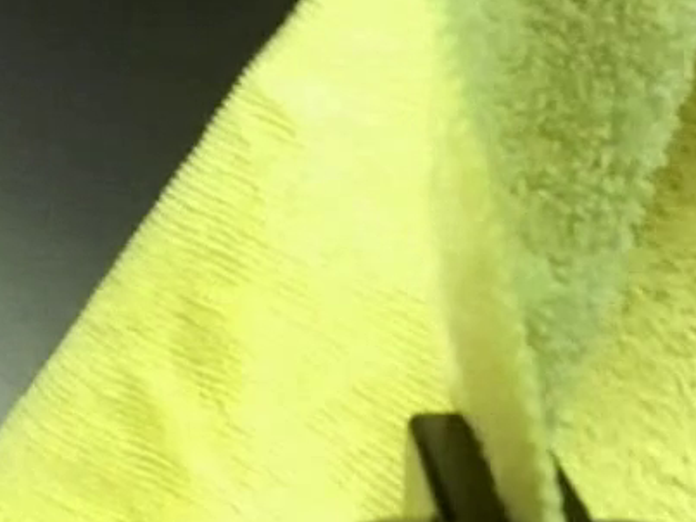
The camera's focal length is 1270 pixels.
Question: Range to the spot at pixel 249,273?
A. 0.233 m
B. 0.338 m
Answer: A

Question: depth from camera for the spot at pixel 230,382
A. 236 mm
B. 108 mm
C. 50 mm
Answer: A

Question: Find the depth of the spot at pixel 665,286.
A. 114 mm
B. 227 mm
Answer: B

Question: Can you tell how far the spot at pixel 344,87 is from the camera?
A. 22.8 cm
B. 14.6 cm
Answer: A

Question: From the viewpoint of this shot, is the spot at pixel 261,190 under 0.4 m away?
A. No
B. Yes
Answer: B

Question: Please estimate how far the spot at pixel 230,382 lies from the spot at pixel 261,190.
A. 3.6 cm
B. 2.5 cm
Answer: A

